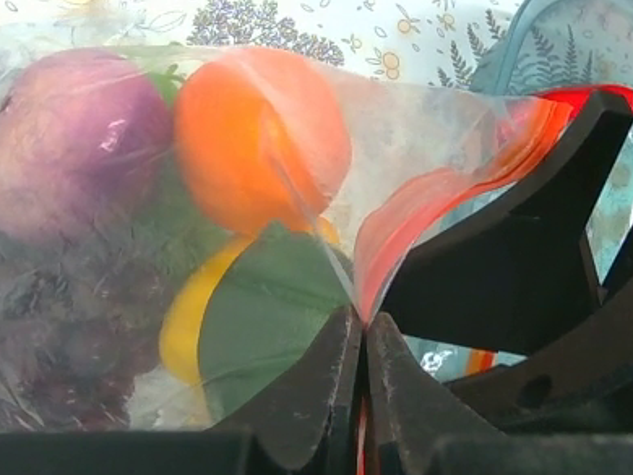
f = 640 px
greater camera distance (point column 588, row 287, point column 466, row 25): point column 466, row 25
point column 203, row 138 camera depth: 10in
3D dist point column 588, row 287 to point column 138, row 17: 10in
